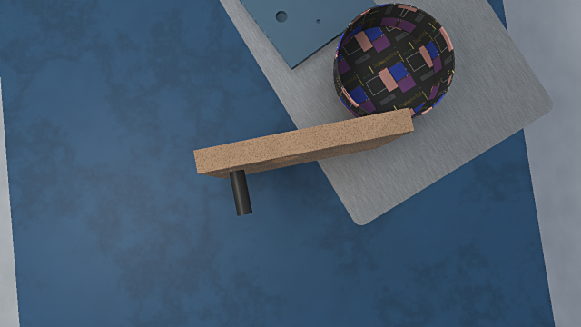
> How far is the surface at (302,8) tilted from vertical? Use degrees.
90°
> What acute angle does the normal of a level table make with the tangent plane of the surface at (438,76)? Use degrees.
6°
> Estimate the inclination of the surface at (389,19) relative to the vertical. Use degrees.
5°
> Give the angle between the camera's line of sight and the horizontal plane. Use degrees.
86°
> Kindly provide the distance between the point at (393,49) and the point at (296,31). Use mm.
129 millimetres
